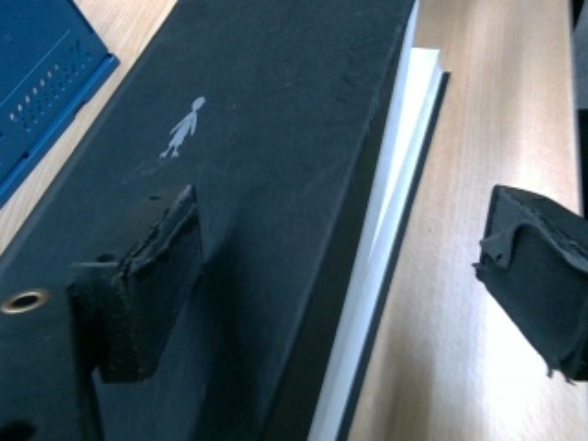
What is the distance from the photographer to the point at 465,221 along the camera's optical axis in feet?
0.563

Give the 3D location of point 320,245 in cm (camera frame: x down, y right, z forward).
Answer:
(0.7, 0.7, 10.6)

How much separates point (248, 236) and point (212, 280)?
0.053 ft

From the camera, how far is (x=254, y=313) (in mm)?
101

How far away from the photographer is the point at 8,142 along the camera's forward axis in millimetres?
222

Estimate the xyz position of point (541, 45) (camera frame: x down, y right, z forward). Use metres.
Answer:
(-0.094, 0.133, 0.206)

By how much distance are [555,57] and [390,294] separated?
156mm

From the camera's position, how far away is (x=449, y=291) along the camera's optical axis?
0.160 metres

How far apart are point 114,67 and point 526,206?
26.3 cm

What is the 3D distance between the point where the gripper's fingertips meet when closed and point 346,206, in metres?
0.007

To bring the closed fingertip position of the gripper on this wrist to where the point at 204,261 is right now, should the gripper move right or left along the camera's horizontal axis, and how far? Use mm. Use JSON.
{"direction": "left", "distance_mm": 41}

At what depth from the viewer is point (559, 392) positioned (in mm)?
136

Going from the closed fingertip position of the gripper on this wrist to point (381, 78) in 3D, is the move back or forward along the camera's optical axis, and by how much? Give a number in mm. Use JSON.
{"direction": "forward", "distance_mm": 30}

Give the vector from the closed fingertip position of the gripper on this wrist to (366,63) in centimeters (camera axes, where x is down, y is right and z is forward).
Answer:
(-6.1, 1.1, 3.8)

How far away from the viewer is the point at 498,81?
0.201 metres

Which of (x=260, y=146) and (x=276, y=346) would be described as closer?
(x=276, y=346)

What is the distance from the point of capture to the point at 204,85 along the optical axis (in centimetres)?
17.3

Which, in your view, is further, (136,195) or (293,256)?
(136,195)

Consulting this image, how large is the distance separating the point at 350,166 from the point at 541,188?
0.350 feet

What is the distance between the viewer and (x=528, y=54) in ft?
0.673

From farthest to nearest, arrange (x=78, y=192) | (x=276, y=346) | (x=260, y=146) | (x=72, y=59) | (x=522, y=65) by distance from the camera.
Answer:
(x=72, y=59)
(x=522, y=65)
(x=78, y=192)
(x=260, y=146)
(x=276, y=346)

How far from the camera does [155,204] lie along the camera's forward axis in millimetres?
88

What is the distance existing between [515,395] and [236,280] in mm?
111

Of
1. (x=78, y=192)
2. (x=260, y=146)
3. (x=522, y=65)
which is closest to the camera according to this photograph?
(x=260, y=146)

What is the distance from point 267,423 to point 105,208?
3.96 inches

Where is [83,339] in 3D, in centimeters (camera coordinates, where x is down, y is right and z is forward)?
(1.9, -3.3, 6.4)

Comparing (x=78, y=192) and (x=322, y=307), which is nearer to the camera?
(x=322, y=307)
